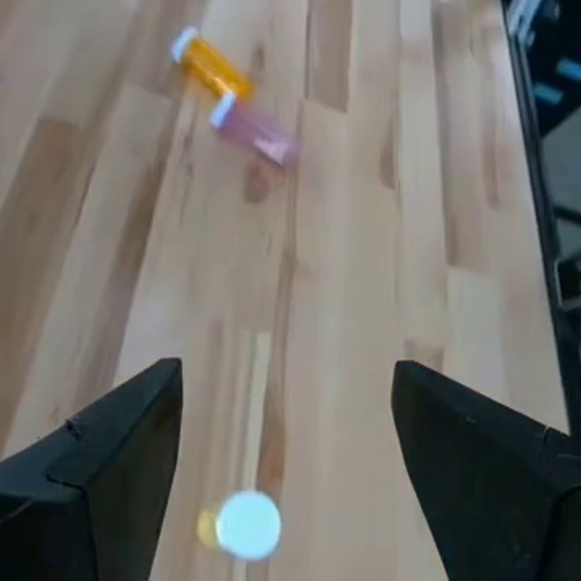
Suppose a lens blur is added that grows stronger with distance from the camera. Which of the yellow medicine bottle @ (x=208, y=66) or the white cap @ (x=249, y=523) would be less blurred?
Answer:
The white cap
With view-space z negative in front of the camera, would the pink bottle @ (x=241, y=123) or the white cap @ (x=249, y=523) have a z of smaller magnitude? Answer the white cap @ (x=249, y=523) or the pink bottle @ (x=241, y=123).
Answer:
The white cap
If the robot must leave behind whichever item appears nearer the top of the photo, which of the white cap @ (x=249, y=523) or the yellow medicine bottle @ (x=208, y=66) does it take?
Answer:
The white cap
Would the yellow medicine bottle @ (x=208, y=66) survive a crop that discards everything to the right of the gripper?
Answer:
Yes
